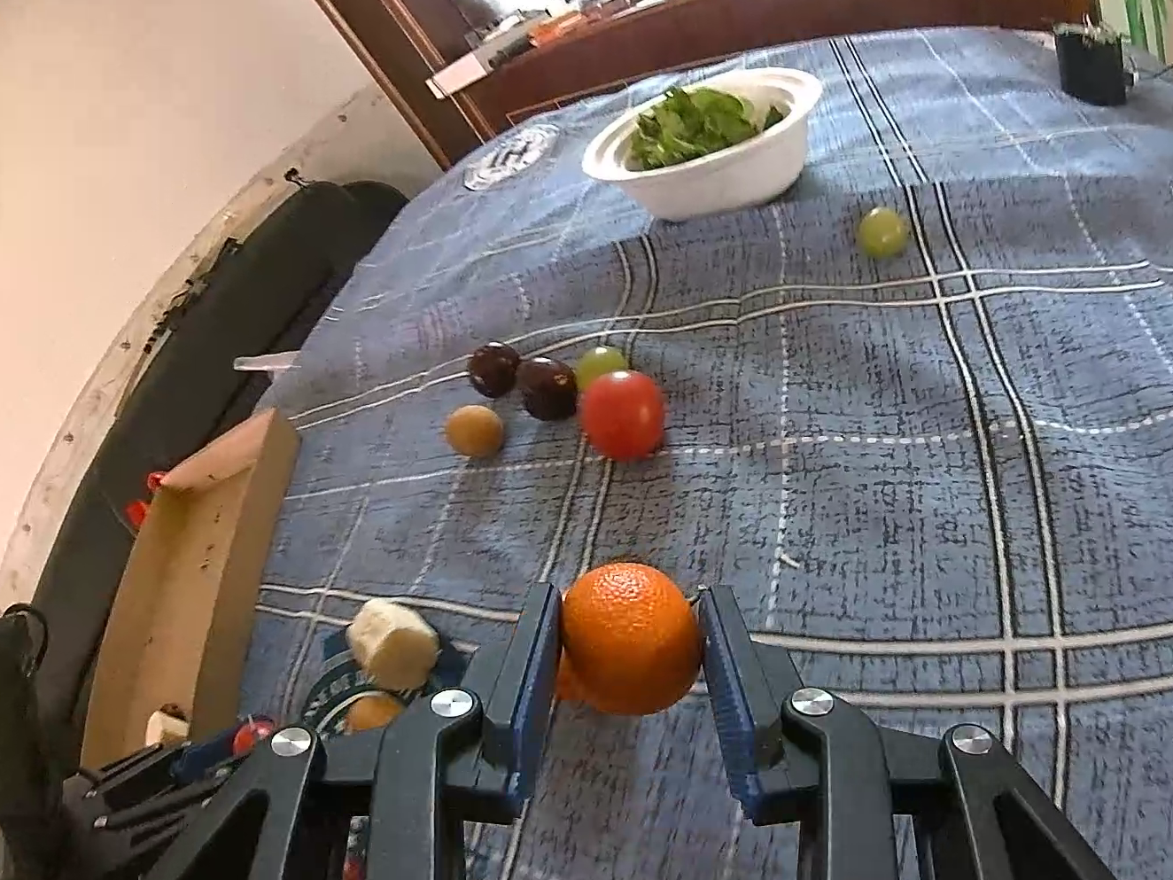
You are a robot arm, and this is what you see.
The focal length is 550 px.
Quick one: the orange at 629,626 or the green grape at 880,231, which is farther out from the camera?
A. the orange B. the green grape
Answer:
B. the green grape
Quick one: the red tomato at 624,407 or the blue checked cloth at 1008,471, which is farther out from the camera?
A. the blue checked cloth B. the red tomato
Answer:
B. the red tomato
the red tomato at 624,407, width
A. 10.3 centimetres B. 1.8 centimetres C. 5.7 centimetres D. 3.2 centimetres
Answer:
D. 3.2 centimetres
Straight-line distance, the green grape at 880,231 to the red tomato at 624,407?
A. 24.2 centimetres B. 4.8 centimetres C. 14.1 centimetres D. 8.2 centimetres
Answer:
C. 14.1 centimetres
